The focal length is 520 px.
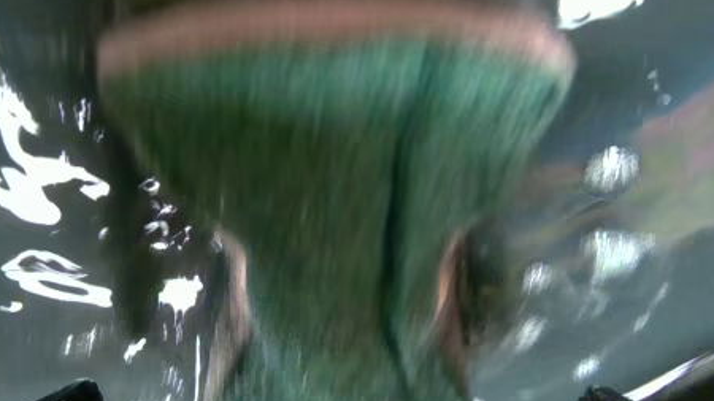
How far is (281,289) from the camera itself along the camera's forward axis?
0.264 ft

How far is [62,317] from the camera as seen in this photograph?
9.8cm

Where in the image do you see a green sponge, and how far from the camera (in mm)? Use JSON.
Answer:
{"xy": [338, 259], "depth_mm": 79}

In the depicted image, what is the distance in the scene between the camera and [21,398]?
10.9 cm

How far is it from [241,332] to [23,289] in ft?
0.14

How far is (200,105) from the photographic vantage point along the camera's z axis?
0.07 metres

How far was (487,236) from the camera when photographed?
0.10 m

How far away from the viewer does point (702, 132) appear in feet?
0.30

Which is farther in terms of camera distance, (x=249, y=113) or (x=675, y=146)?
(x=675, y=146)

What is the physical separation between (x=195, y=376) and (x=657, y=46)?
107 millimetres

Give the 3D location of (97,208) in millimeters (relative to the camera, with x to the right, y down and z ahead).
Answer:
(-44, 1, 86)

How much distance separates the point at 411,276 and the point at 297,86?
0.04 metres

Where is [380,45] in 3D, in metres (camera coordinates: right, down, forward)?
(0.003, -0.020, 0.066)

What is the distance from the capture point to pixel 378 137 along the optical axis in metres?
0.07

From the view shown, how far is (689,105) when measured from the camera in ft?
0.29

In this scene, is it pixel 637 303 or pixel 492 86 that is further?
pixel 637 303
